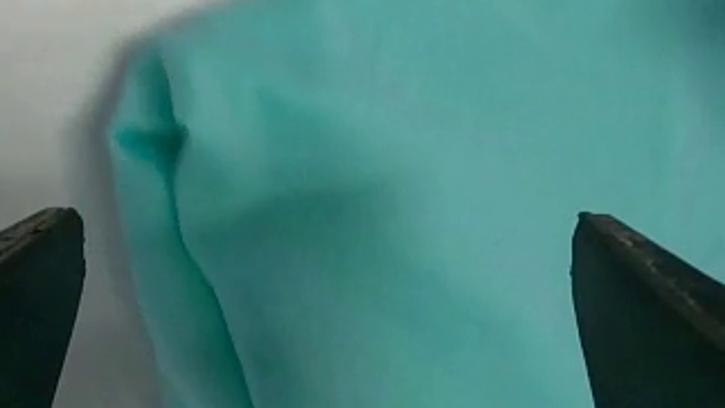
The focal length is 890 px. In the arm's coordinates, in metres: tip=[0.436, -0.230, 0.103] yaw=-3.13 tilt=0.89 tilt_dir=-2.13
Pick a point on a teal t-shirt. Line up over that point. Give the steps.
Teal t-shirt: pixel (462, 237)
Going straight down, the gripper lands at: (194, 173)
Gap right in the image ≈ 0.079 m
Gap up in the image ≈ -0.028 m
Image right, in the arm's axes = (cos(yaw), sin(yaw)) = (cos(-3.13), sin(-3.13)) = (-1.000, -0.012)
Image up, in the arm's axes = (-sin(yaw), cos(yaw)) = (0.012, -1.000)
Move = gap right × image right + gap up × image up = 0.079 × (-1.000, -0.012) + (-0.028) × (0.012, -1.000) = (-0.079, 0.027) m
Goal = tip + move = (0.436, -0.230) + (-0.079, 0.027) = (0.357, -0.203) m
Distance to move = √((-0.079)² + 0.027²) = 0.083 m
Lined up already (within 0.02 m)? 0.083 ≥ 0.02, so no
